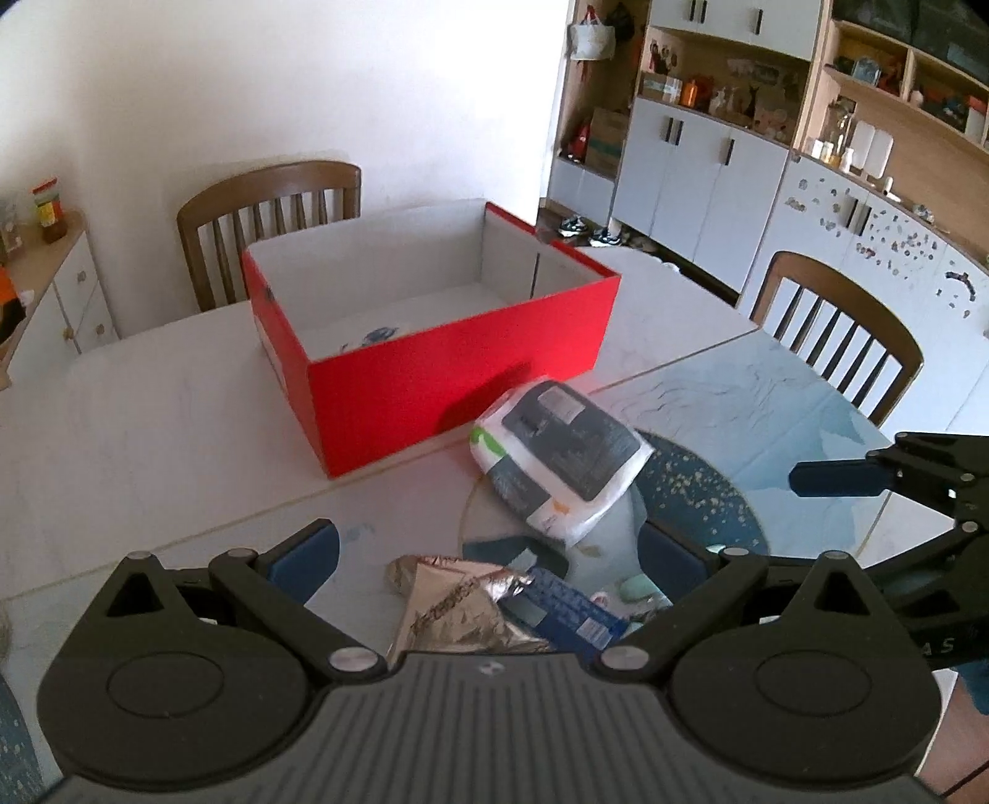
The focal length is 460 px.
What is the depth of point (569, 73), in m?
2.440
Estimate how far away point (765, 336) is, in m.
0.579
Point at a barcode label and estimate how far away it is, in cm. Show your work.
Position in the image: (554, 397)
Edge pixels: (543, 391), (576, 416)
Span in pixels = sqrt((576 - 543)^2 + (416 - 391)^2) = 41 px
Actual span: about 3.2 cm
Distance from the camera = focal length * actual span / span in pixels = 460 * 3.2 / 41 = 35.9 cm
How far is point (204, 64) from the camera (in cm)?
64.2
